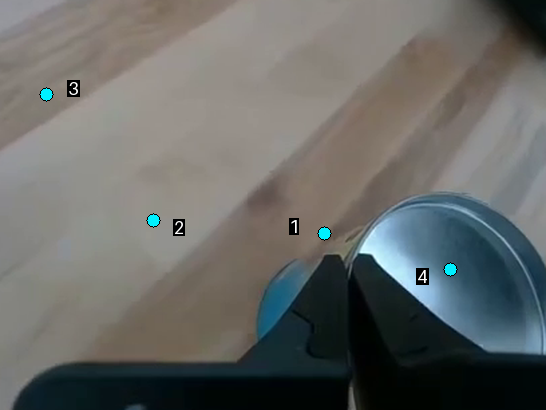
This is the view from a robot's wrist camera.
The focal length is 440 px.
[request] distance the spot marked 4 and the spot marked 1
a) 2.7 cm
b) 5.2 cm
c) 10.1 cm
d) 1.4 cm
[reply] c
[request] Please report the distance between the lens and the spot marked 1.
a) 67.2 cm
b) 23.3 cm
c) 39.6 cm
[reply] b
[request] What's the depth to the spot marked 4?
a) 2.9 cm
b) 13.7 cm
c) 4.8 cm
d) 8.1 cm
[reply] b
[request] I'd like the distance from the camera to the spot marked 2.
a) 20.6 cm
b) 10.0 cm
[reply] a
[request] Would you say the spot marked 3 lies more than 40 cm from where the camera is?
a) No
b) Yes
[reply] a
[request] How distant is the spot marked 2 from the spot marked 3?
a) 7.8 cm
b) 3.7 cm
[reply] a
